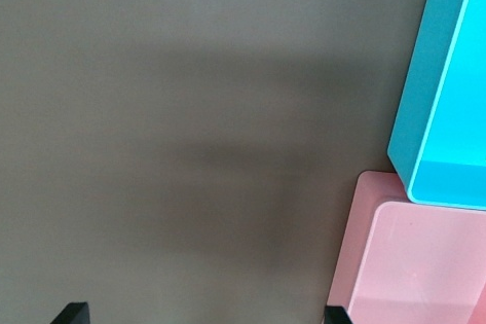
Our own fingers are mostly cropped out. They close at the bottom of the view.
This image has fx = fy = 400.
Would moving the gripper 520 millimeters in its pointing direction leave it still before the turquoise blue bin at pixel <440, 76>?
no
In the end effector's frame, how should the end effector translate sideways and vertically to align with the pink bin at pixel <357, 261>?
155 millimeters right; 83 millimeters down
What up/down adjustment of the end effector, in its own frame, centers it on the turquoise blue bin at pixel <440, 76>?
122 millimeters up
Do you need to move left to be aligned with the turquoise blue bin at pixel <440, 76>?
no
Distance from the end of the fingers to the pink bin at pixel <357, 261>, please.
approximately 343 millimeters
